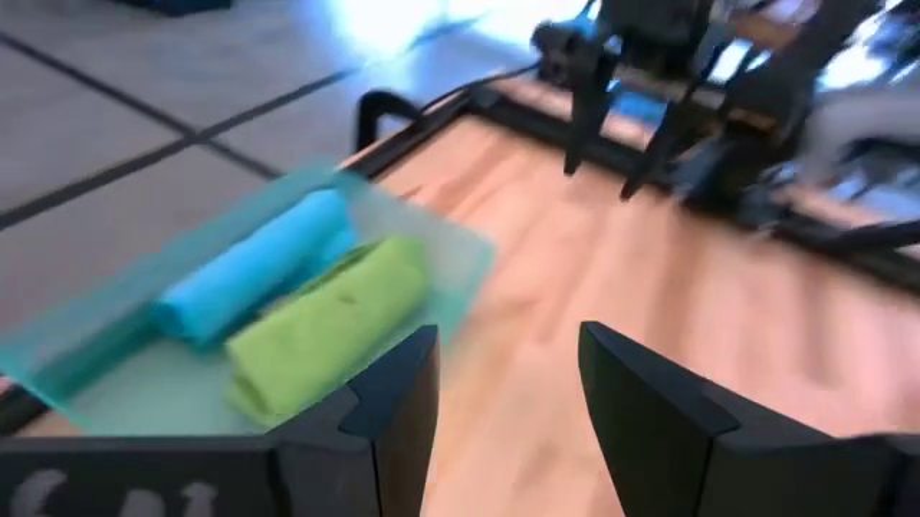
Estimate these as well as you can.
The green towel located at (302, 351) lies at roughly 0.288 meters from the camera.
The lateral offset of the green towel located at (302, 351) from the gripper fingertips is 0.111 meters left.
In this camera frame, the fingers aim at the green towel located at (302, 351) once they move down.
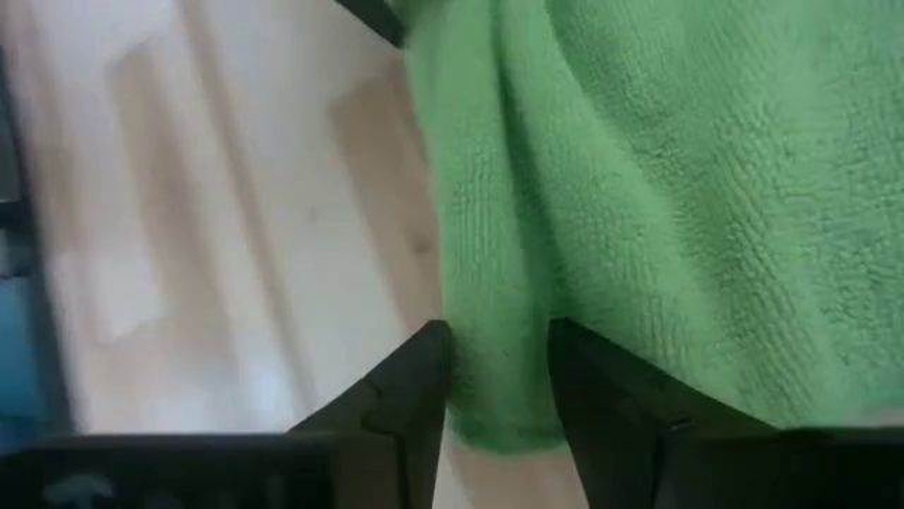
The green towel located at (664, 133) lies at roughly 0.106 meters from the camera.
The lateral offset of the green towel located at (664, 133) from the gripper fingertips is 0.039 meters right.
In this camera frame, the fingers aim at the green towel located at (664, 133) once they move up.
